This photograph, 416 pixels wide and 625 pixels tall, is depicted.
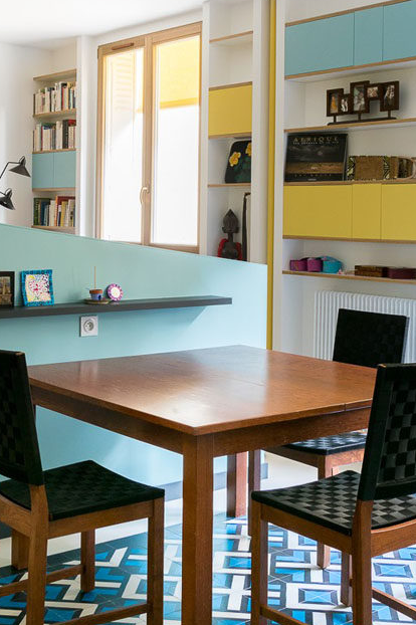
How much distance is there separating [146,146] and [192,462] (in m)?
4.81

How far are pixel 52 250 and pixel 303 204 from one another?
7.13 feet

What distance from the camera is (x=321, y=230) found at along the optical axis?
18.1ft

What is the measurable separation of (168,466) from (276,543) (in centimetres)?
77

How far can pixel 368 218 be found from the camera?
206 inches

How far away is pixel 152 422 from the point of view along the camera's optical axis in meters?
2.71

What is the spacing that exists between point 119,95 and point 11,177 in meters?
1.33

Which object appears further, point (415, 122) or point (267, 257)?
point (267, 257)

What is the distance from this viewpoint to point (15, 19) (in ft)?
22.4

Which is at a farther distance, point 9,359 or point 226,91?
point 226,91

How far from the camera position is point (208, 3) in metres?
6.28

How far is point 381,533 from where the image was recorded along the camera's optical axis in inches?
107

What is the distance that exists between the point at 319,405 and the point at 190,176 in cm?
412

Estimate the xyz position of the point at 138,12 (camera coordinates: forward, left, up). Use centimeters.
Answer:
(664, 52, 225)

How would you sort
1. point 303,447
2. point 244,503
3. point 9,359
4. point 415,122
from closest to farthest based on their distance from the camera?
point 9,359 → point 303,447 → point 244,503 → point 415,122

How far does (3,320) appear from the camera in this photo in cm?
378

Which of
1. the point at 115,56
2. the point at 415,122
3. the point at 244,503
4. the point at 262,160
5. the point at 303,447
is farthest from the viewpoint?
the point at 115,56

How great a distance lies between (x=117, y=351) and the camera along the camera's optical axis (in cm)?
419

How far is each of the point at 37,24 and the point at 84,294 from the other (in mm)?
3801

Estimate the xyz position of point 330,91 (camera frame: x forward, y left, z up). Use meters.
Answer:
(5.48, -0.75, 1.36)

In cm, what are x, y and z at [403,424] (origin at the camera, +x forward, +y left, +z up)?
(264, -57, -32)

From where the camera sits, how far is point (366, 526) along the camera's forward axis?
2639 mm

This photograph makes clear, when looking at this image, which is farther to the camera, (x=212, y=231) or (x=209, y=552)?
(x=212, y=231)
